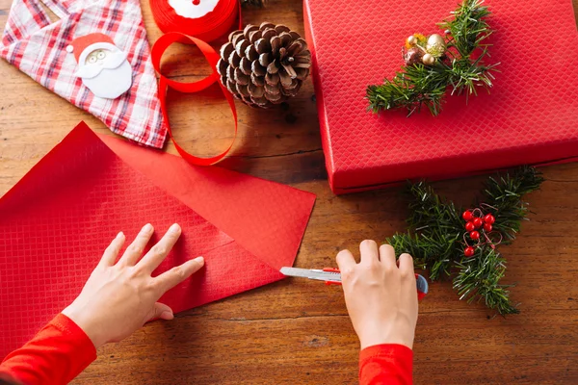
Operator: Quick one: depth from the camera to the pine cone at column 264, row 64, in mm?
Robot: 871 mm.
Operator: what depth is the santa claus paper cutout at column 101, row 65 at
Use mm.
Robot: 968 mm.
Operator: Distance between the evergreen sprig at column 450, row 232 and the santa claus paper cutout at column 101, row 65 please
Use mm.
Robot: 469 mm.
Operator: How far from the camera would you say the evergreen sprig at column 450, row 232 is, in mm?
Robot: 903 mm.
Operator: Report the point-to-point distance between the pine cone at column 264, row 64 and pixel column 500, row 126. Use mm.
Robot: 273 mm.
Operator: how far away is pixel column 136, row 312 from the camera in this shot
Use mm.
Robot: 876 mm.
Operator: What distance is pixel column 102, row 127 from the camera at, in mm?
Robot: 970 mm.
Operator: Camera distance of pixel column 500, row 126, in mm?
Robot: 877 mm.
